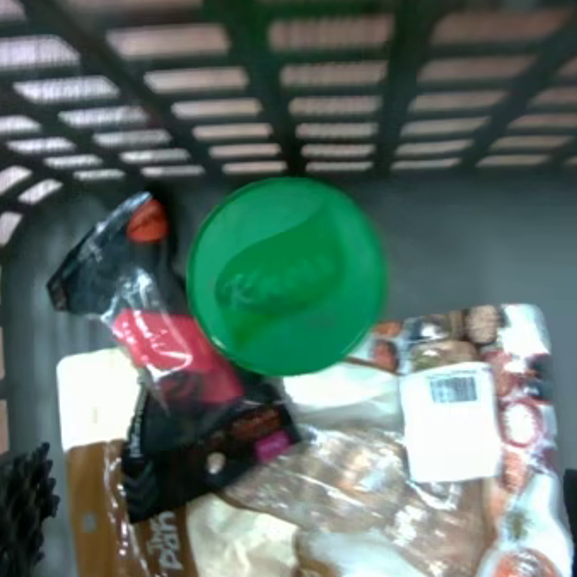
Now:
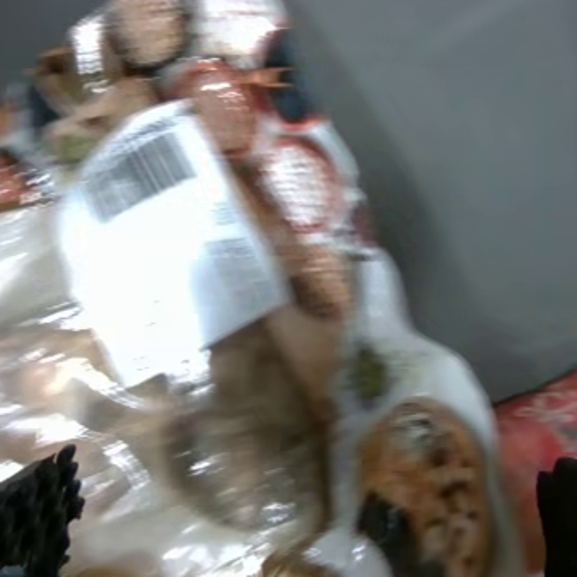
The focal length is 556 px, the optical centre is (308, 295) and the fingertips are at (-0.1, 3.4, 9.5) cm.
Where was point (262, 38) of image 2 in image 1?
[534, 353]
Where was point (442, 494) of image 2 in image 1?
out of view
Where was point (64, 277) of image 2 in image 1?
[398, 416]
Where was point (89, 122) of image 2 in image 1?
[438, 350]
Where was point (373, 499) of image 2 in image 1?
out of view
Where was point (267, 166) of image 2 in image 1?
[508, 407]
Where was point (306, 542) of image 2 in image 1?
out of view
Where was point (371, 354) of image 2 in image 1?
[521, 516]
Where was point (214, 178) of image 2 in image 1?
[488, 405]
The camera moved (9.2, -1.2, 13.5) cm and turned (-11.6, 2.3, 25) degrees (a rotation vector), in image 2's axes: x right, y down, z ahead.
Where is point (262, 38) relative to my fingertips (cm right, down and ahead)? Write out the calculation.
Same point in image 1: (534, 353)
Lens distortion: small
Corrected for the turn = (534, 353) rotated by (11.6, -2.3, -25) degrees = (492, 147)
Shift in x = 492 - 262 = 230 px
Pixels from centre = 492 - 308 = 184 px
Depth = (focal length * move right - pixels from centre * move ahead) / shift = (556 * 9.2 - 184 * 13.5) / 230 = (5115.2 - 2484) / 230 = 2631.2 / 230 = 11.4 cm
Right of the camera = (x - centre x) * depth / focal length = (262 - 308) * 11.4 / 556 = -0.9 cm
Down from the camera = (y - centre y) * depth / focal length = (38 - 295) * 11.4 / 556 = -5.3 cm
From the fingertips = (right, down, depth) - fingertips = (-0.9, -5.3, 11.4) - (-0.1, 3.4, 9.5) = (-0.8, -8.7, 1.9) cm
Between the fingers? no
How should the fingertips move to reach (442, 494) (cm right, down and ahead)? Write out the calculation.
Same point in image 1: out of view, so can't triangulate
Depth: about 11.7 cm
Right of the camera = (x - centre x) * depth / focal length = (442 - 308) * 11.7 / 556 = 2.8 cm
Down from the camera = (y - centre y) * depth / focal length = (494 - 295) * 11.7 / 556 = 4.2 cm
From the fingertips = (right, down, depth) - fingertips = (2.8, 4.2, 11.7) - (-0.1, 3.4, 9.5) = (2.9, 0.8, 2.2) cm
Between the fingers? no
